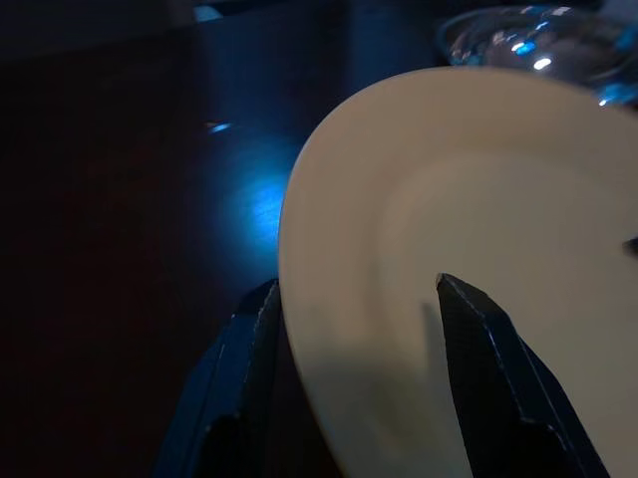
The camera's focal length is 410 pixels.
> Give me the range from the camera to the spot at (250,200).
11 inches
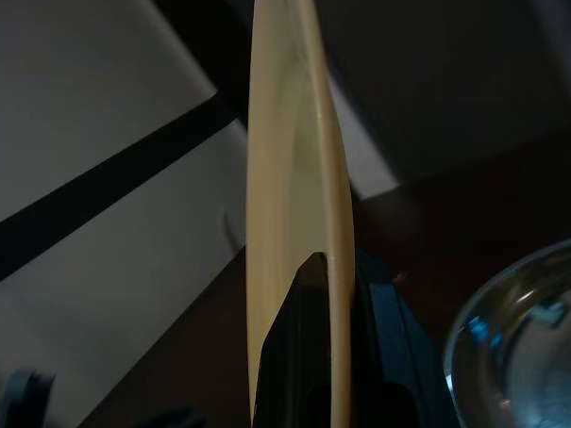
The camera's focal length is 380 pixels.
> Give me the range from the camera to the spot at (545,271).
9 inches
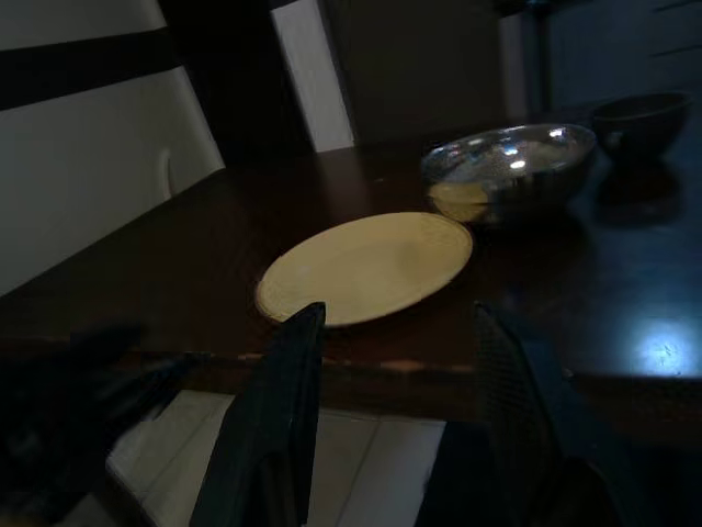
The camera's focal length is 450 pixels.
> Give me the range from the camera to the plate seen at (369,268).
16 inches
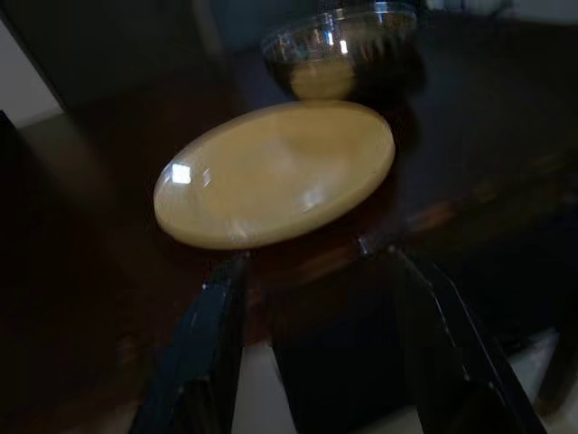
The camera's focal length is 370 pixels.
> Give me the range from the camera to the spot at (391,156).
11 inches
